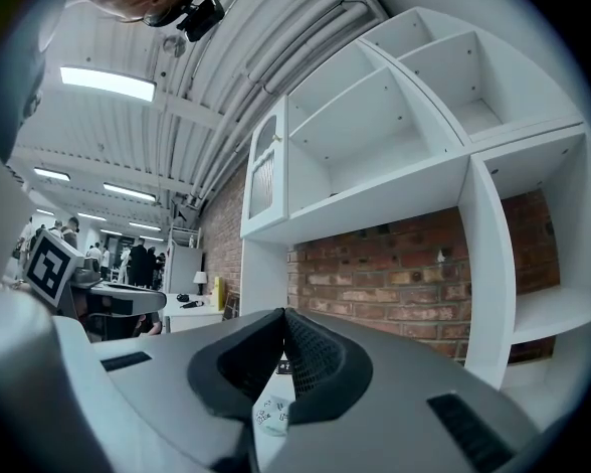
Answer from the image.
### Is the gap between the camera and the surface at [302, 291] smaller than 100 centimetres?
Yes.

### Tell me how far into the scene the surface at [187, 183] sits, measured from the camera. Measure in centimetres.
273.0 centimetres.

### When you look at this photo, can you tell me which of the two, the surface at [212, 161] or the surface at [362, 173], is positioned farther away from the camera that took it?
The surface at [212, 161].

